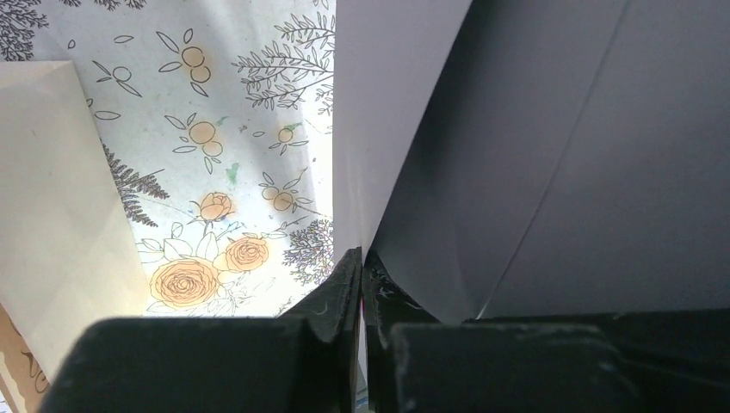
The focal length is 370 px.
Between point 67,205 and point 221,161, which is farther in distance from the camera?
point 221,161

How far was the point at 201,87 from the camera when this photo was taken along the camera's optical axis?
180 mm

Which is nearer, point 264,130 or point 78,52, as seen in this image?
point 78,52

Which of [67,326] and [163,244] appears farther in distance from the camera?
[163,244]

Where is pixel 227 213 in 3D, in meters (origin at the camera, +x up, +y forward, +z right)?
(-0.002, 0.218, -0.082)

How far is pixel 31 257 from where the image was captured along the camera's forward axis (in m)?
0.113

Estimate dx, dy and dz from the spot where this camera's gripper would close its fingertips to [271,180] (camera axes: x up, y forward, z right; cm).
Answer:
(3.7, 6.9, -5.4)

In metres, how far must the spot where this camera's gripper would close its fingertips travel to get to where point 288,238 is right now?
0.105

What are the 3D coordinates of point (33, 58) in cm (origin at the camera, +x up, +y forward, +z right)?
(6.3, 15.1, -13.8)

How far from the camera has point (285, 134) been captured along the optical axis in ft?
0.681

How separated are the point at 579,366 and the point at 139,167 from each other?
0.209 metres

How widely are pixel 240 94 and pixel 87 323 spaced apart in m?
0.122

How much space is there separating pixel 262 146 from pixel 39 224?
108mm

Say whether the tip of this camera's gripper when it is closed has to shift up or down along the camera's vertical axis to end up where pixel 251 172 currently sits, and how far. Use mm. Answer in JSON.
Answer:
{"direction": "up", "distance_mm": 40}

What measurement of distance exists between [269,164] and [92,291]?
0.103m

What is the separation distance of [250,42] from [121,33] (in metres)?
0.054

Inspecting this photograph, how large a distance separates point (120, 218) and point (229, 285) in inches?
3.17

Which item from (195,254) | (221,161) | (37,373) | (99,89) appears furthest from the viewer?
(195,254)

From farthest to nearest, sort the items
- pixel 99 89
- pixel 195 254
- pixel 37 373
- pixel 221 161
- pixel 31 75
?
pixel 195 254
pixel 221 161
pixel 99 89
pixel 31 75
pixel 37 373

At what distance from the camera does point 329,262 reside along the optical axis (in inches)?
10.45

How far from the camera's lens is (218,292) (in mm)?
242

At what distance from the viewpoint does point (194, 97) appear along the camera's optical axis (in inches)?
7.13

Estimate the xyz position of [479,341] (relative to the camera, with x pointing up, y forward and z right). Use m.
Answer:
(-0.012, 0.032, 0.010)

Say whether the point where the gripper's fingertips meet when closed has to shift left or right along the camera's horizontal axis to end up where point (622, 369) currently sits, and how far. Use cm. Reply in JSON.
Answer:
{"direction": "right", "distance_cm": 2.4}

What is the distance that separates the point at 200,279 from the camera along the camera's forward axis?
0.762ft

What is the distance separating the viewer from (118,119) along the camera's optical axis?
173 millimetres

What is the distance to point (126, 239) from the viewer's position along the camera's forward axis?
0.626ft
